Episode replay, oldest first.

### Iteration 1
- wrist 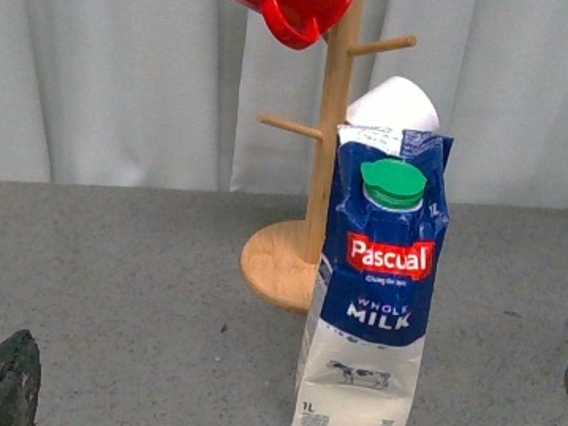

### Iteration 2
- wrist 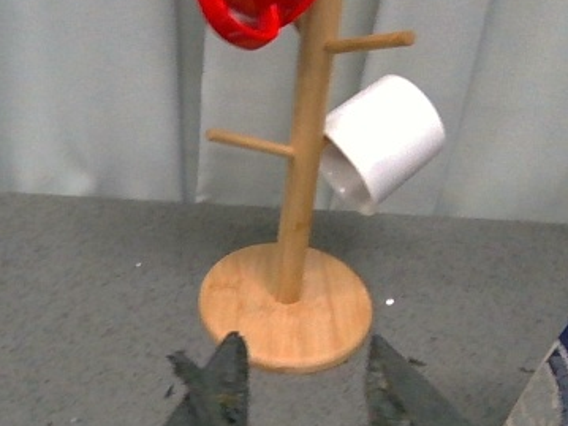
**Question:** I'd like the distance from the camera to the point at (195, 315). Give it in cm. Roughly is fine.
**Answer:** 47 cm.

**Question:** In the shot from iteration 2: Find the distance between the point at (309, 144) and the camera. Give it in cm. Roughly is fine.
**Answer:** 39 cm.

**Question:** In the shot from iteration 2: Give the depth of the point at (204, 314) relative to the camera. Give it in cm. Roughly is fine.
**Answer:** 46 cm.

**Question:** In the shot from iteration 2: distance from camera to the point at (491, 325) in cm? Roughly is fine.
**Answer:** 49 cm.

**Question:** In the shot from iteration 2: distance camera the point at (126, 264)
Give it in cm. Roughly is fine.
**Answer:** 51 cm.

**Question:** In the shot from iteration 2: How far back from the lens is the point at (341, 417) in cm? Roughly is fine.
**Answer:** 40 cm.

